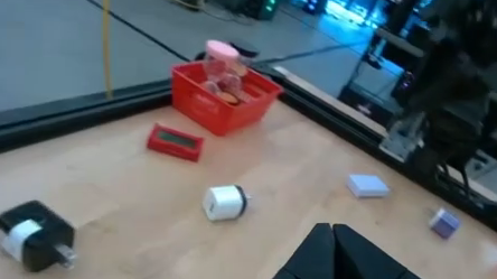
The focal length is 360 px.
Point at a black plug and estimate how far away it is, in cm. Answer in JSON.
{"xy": [33, 232], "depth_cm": 24.3}
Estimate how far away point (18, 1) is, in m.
2.404
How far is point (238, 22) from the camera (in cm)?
409.5
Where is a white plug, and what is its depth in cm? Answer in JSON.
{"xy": [224, 203], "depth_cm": 35.8}
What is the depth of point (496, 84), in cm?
35.8
